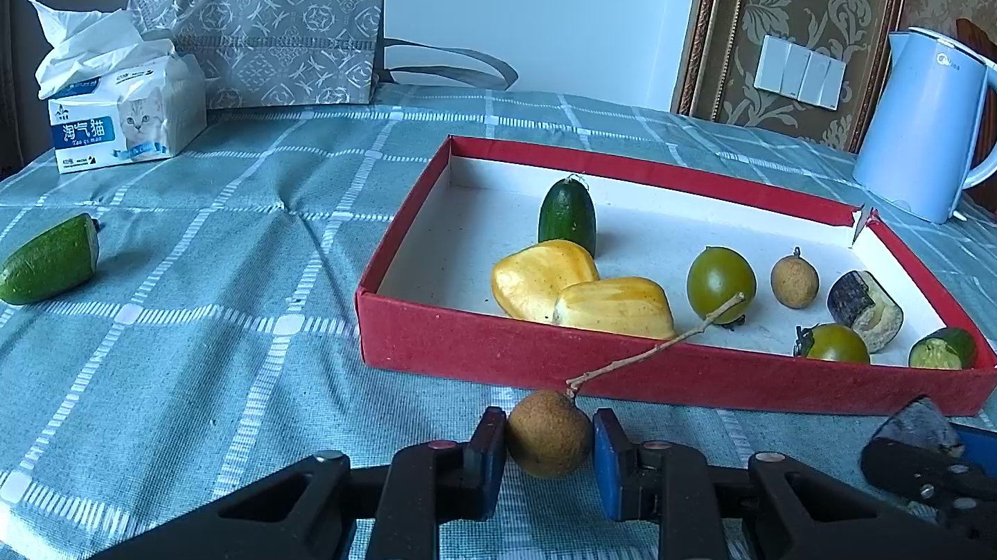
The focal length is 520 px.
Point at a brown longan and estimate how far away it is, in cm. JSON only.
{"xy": [549, 442], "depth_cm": 14.0}
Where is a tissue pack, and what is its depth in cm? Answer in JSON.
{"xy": [125, 113], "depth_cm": 28.7}
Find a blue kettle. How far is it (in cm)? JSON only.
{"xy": [929, 124], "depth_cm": 48.0}
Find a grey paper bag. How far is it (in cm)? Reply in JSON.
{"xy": [278, 44], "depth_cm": 41.5}
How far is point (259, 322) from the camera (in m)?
0.197
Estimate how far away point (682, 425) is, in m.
0.189
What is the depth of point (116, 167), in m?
0.307
